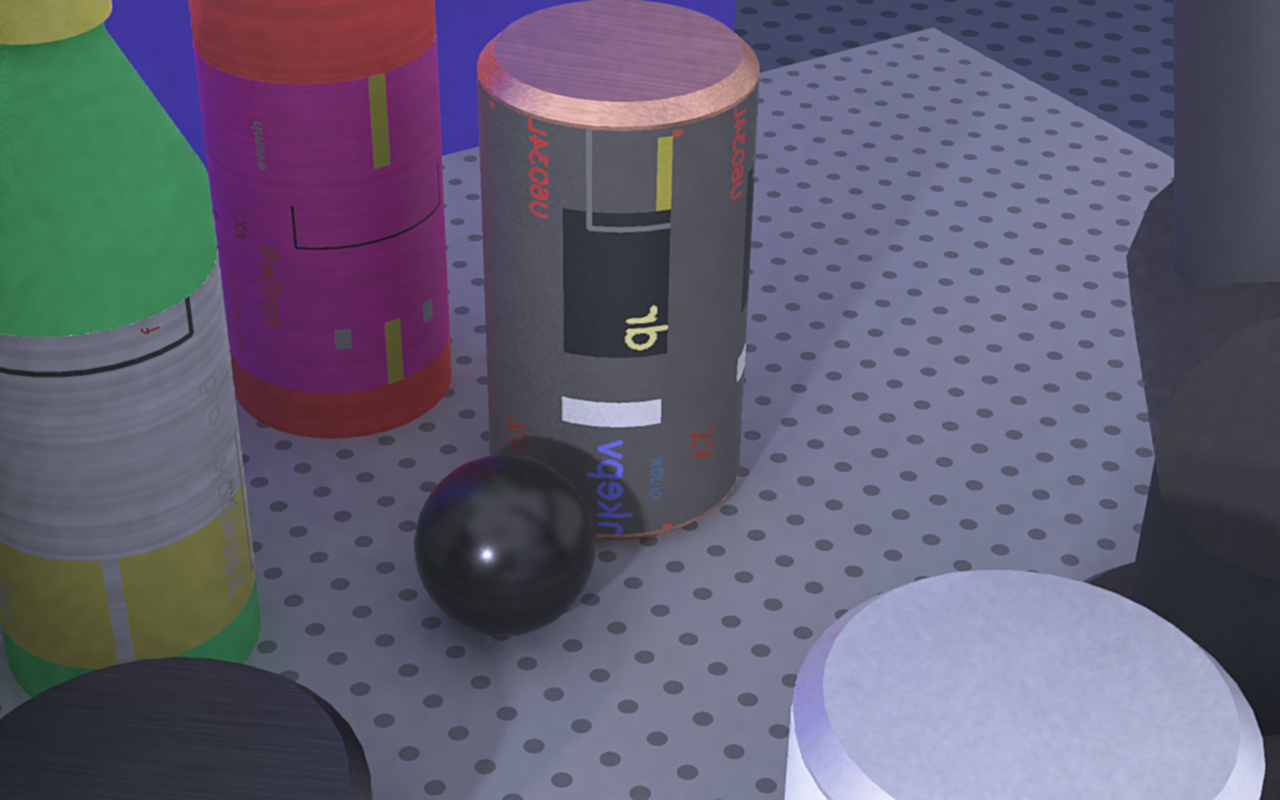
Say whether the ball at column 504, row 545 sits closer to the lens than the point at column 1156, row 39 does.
Yes
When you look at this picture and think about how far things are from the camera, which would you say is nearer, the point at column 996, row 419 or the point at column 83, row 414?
The point at column 83, row 414
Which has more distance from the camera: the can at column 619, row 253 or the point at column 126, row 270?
The can at column 619, row 253
